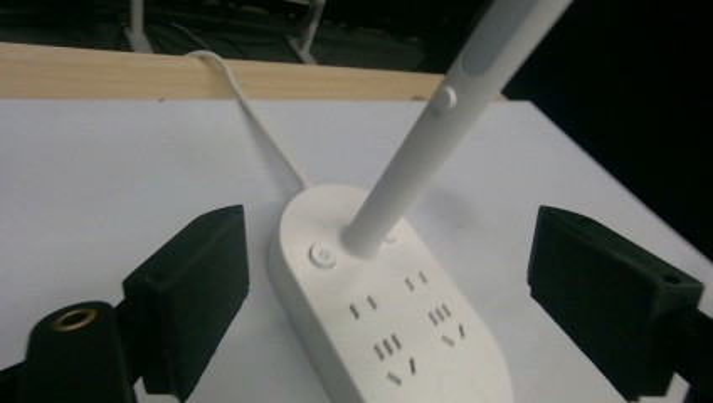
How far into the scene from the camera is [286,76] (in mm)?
418

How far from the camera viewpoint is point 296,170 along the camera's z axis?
0.27 m

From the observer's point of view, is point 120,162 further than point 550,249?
Yes

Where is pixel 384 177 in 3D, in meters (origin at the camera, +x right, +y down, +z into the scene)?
(0.015, -0.012, 0.186)

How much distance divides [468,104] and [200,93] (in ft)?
0.90

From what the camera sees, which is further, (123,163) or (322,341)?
(123,163)

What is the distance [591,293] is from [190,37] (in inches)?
77.61

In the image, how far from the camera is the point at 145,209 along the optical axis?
0.22 metres

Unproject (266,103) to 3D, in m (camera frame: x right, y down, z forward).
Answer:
(-0.081, -0.090, 0.334)

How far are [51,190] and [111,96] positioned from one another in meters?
0.12

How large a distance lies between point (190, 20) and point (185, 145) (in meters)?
1.87

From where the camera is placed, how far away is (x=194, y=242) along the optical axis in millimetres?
76

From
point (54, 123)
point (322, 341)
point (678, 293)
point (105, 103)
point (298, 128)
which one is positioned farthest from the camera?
point (298, 128)

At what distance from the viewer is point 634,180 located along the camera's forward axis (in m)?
0.65

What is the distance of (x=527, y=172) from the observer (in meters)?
0.46

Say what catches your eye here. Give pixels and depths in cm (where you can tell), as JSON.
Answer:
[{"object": "wooden strip", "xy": [209, 79], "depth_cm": 35.3}, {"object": "stem", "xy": [421, 160], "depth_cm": 16.7}, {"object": "round button", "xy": [322, 256], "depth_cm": 20.7}, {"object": "white cord", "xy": [254, 118]}]

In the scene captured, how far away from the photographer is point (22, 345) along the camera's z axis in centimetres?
15.1

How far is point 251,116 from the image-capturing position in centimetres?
30.9
